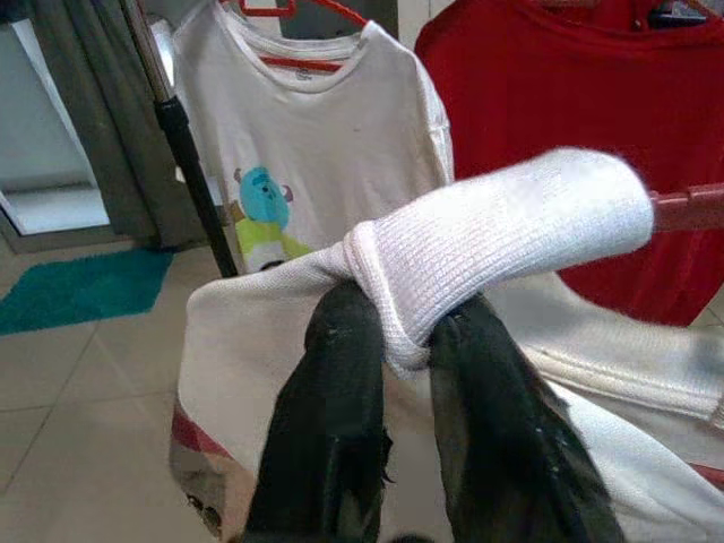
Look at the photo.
(1) Is the white shirt located at (x=497, y=250) at a shallower depth than the point at (x=213, y=179)?
Solution: yes
(2) Work out how far the point at (x=449, y=212) is from the camera's viewpoint.
Solution: 84 mm
(3) Find the depth of the point at (x=393, y=281).
Solution: 82 mm
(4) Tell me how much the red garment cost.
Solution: Can't tell its price from a photo.
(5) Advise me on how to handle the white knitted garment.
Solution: Grip the fabric gently and avoid pulling hard, so the knit doesn't stretch or snag.
(6) between the point at (x=626, y=356) and the point at (x=688, y=109) which is further from camera
Solution: the point at (x=688, y=109)
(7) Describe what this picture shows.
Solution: A dark two-fingered gripper holds a white knitted garment on a red hanger in front of a white top with a cartoon print and a red top, with a teal rug on the tiled floor behind.
